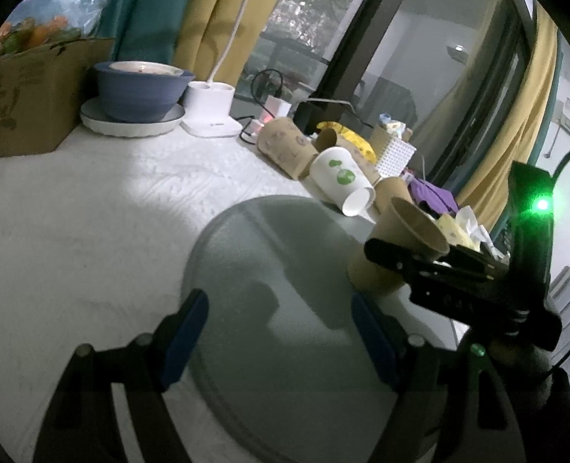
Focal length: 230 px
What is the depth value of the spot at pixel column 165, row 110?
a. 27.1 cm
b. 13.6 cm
a
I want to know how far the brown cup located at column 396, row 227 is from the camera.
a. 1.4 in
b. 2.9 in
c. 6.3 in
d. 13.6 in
c
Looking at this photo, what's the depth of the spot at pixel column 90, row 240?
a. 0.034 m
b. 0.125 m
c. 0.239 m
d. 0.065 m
b
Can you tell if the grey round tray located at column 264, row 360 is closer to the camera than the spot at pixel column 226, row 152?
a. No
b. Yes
b
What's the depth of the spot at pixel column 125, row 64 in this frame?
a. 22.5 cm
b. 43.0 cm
a
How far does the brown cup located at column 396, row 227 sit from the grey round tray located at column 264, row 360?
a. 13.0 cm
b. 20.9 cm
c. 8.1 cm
a
